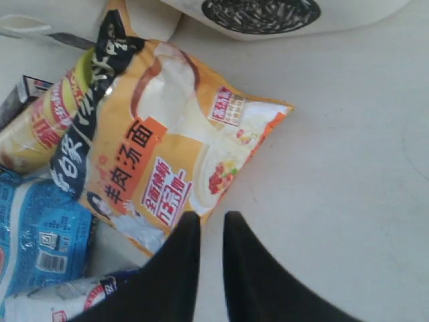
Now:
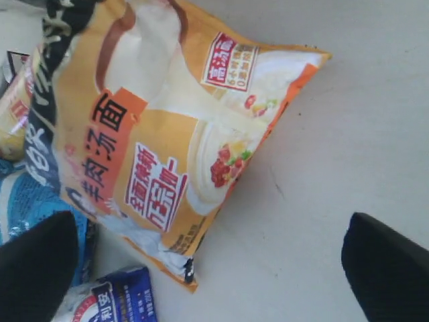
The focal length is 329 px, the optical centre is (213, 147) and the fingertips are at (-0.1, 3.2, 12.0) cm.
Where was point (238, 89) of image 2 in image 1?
[232, 124]
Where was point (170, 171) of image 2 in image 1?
[179, 179]
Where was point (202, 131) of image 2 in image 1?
[206, 151]
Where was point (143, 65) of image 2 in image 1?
[165, 102]
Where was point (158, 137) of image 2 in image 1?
[174, 154]
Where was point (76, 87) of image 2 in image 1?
[115, 113]
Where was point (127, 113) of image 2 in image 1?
[152, 135]
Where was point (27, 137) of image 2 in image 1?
[63, 148]
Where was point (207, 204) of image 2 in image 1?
[204, 206]
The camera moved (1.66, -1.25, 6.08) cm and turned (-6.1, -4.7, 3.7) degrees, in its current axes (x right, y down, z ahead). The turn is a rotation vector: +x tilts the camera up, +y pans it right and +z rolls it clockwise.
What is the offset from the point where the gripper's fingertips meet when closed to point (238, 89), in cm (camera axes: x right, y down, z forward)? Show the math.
In image 1: (232, 124)
Lens distortion: small
Without the rotation = (232, 124) rotated by (6.1, 4.7, -3.7) degrees = (257, 86)
Parallax in x = 257 - 238 = 19 px
Pixels from centre = 257 - 213 = 44 px
Depth = (focal length × move right - pixels from centre × move ahead) / parallax = (329 × 1.66 - 44 × 6.08) / 19 = (546.14 - 267.52) / 19 = 278.62 / 19 = 14.7 cm
Right of the camera = (x - centre x) × depth / focal length = (238 - 213) × 14.7 / 329 = 1.1 cm
Down from the camera = (y - centre y) × depth / focal length = (89 - 147) × 14.7 / 329 = -2.6 cm
From the fingertips = (right, down, depth) - fingertips = (1.1, -2.6, 14.7) - (-0.1, 3.2, 12.0) = (1.2, -5.8, 2.7) cm
Between the fingers? no
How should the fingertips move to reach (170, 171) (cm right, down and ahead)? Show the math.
In image 1: (179, 179)
Lens distortion: small
Without the rotation = (179, 179) rotated by (6.1, 4.7, -3.7) degrees = (207, 145)
Parallax in x = 207 - 170 = 37 px
Pixels from centre = 207 - 213 = -6 px
Depth = (focal length × move right - pixels from centre × move ahead) / parallax = (329 × 1.66 - (-6) × 6.08) / 37 = (546.14 - (-36.48)) / 37 = 582.62 / 37 = 15.7 cm
Right of the camera = (x - centre x) × depth / focal length = (170 - 213) × 15.7 / 329 = -2.1 cm
Down from the camera = (y - centre y) × depth / focal length = (171 - 147) × 15.7 / 329 = 1.1 cm
From the fingertips = (right, down, depth) - fingertips = (-2.1, 1.1, 15.7) - (-0.1, 3.2, 12.0) = (-2.0, -2.1, 3.7) cm
Between the fingers? no
